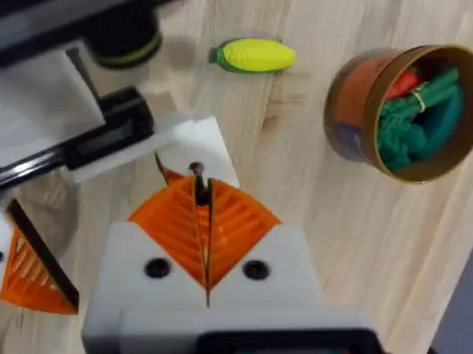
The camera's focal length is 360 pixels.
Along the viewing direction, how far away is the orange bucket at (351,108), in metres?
0.377 metres
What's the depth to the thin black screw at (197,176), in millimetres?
191 millimetres
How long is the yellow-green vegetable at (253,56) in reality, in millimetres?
89 millimetres
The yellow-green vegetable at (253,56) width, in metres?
0.034 metres
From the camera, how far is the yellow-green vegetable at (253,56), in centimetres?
35.9 centimetres
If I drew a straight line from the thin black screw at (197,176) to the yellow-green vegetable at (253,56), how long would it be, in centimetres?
21.3 centimetres
